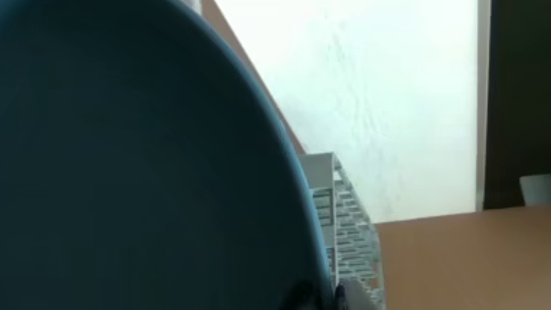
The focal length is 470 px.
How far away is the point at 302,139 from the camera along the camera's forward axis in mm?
940

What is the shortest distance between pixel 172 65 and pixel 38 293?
0.273 feet

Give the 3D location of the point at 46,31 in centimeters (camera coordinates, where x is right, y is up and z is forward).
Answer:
(-7.0, 3.9, 15.2)

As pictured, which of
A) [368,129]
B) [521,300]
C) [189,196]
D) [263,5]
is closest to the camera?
[189,196]

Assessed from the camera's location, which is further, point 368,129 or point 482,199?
point 482,199

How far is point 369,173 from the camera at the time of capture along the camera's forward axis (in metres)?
1.059

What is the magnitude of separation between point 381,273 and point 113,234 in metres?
1.082

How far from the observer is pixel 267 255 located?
0.132 meters

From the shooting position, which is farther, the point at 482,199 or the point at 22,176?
the point at 482,199

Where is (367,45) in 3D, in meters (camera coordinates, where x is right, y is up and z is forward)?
(0.142, 0.169, 0.708)

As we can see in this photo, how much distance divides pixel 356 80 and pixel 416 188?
0.450 meters

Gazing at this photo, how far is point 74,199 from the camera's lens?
158mm

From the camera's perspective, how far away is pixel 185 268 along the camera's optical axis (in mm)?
145

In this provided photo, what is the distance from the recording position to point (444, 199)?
1178mm

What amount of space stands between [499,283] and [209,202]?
119.8cm

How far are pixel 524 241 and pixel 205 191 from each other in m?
1.243

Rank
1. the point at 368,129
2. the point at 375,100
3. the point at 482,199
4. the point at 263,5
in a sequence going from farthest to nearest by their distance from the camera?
the point at 482,199 → the point at 368,129 → the point at 375,100 → the point at 263,5

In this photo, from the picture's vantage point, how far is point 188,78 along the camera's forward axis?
14.2cm

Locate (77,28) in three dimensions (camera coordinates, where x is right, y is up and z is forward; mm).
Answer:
(-60, 39, 150)

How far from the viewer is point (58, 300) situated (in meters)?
0.155

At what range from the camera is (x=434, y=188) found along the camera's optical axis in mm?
1121

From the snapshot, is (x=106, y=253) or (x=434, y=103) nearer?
(x=106, y=253)

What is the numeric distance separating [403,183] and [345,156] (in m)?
0.197
